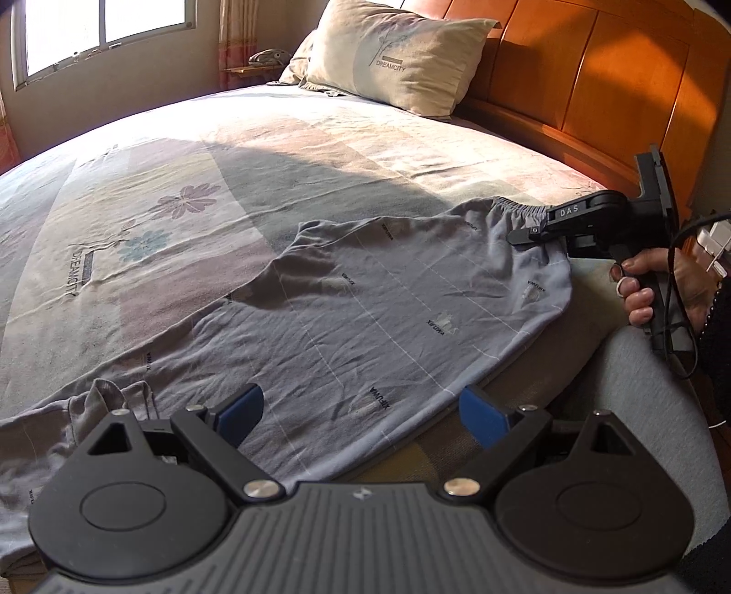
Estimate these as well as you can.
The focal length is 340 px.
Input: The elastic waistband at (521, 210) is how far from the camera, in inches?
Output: Looks like 14.7 inches.
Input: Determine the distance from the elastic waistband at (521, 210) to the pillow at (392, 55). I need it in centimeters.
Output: approx 73.6 centimeters
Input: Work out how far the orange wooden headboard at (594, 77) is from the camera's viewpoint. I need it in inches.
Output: Depth: 20.8 inches.
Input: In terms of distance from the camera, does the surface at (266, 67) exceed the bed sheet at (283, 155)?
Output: yes
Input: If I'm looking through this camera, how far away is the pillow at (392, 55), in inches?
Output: Approximately 30.5 inches.
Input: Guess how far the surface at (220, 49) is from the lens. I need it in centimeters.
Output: Estimated at 169.7 centimeters.
